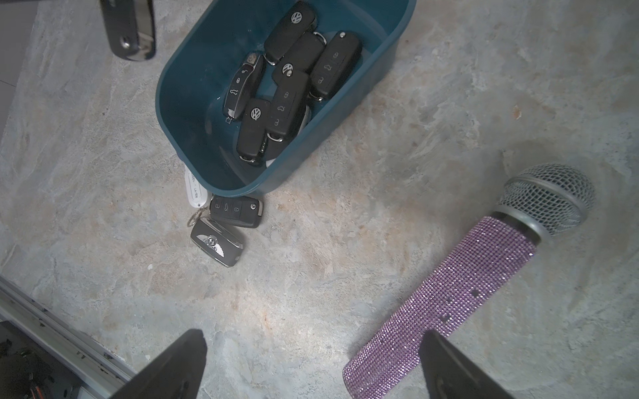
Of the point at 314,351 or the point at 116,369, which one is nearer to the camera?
the point at 314,351

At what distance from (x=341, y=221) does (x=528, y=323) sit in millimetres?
183

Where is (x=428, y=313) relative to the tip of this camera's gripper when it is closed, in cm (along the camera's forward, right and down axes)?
(8.7, 9.6, 2.9)

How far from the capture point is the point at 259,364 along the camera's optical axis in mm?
259

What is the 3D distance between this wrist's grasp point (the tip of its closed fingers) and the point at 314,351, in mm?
175

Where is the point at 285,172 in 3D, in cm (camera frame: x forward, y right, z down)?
(23.3, -2.7, -3.5)

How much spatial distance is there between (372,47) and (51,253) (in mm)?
568

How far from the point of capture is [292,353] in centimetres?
24.9

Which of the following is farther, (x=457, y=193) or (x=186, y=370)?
(x=457, y=193)

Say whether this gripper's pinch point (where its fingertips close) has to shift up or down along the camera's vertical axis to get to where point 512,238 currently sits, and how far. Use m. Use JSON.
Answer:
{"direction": "up", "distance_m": 0.030}

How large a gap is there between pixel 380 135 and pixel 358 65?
8.2 cm

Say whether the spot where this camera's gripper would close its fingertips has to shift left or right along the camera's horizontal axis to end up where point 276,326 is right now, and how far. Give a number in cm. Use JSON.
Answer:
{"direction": "left", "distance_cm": 4.1}

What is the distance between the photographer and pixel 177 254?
30.2 centimetres

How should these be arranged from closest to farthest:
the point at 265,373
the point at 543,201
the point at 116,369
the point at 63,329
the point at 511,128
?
the point at 543,201
the point at 511,128
the point at 265,373
the point at 116,369
the point at 63,329

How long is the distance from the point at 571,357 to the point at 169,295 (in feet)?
1.39

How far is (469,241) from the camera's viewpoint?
184 mm

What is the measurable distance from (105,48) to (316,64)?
0.38m

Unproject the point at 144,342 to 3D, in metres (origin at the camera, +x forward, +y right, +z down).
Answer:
(0.306, -0.227, 0.171)

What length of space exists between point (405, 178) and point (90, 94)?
51.0 cm

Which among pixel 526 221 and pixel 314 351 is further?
pixel 314 351

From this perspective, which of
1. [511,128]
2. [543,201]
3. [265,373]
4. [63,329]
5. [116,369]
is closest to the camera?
[543,201]

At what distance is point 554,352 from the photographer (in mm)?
189

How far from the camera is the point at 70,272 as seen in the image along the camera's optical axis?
1.170 ft

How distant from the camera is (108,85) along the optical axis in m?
0.36

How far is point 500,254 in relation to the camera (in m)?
0.17

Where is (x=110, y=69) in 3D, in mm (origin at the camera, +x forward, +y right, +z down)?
(363, -325, -211)

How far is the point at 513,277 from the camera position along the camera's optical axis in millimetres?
200
